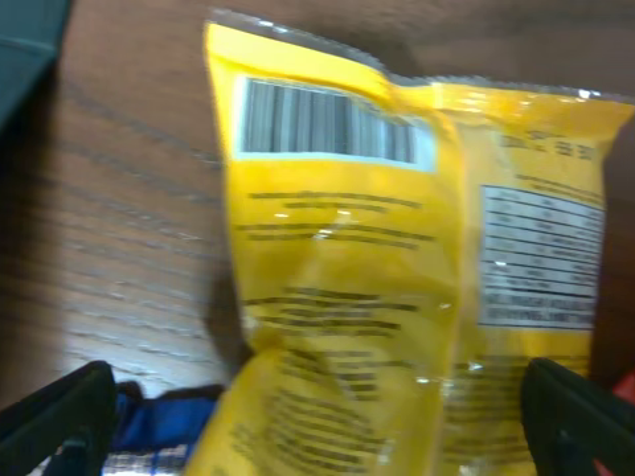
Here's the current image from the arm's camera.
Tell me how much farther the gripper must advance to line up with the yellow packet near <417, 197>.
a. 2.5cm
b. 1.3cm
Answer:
b
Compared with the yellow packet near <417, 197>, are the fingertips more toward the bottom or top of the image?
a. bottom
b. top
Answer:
a
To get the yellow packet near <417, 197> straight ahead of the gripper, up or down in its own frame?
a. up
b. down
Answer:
a
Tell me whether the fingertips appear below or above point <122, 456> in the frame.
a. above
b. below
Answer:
a
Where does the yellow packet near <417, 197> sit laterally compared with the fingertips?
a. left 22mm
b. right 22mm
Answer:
b
